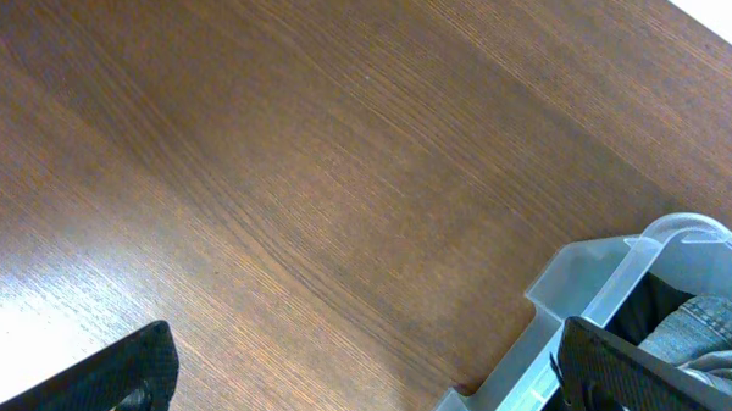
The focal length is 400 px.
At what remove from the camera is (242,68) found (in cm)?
36.9

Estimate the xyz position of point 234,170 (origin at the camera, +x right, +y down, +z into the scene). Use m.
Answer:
(-0.120, -0.032, 0.363)

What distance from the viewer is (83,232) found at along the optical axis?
1.190 feet

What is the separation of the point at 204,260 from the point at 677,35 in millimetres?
483

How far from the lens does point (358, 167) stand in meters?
0.360

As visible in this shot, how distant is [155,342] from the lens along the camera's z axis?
0.287 ft

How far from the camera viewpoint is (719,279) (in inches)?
9.75

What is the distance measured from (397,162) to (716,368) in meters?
0.258

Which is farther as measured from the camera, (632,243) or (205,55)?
(205,55)

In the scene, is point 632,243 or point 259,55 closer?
point 632,243

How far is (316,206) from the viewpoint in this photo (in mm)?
359

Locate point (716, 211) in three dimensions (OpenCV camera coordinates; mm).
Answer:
(316, 5, 350)

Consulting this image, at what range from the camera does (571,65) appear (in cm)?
36.1

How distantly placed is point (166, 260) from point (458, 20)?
348 mm

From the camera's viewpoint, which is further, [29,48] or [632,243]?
[29,48]

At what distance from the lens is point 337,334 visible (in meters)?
0.352

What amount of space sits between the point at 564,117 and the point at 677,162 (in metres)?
0.110

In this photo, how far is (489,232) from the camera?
0.354 m

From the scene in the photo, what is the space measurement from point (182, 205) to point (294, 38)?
18.6cm

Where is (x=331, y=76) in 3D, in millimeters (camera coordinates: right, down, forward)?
(-32, -120, 366)

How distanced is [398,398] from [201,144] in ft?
0.946
